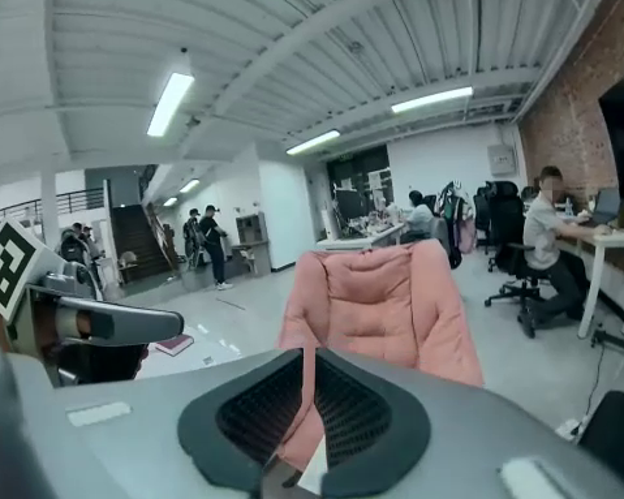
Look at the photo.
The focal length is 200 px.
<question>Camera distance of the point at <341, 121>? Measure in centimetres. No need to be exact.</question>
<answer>318 centimetres</answer>
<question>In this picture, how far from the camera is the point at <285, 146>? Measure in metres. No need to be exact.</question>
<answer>3.97 metres</answer>
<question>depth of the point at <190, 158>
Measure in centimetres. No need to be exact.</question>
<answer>329 centimetres</answer>
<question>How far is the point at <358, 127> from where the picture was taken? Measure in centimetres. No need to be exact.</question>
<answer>358 centimetres</answer>
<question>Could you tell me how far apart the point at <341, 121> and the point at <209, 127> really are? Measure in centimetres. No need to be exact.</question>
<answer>223 centimetres</answer>
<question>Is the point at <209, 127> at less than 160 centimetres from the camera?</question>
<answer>no</answer>
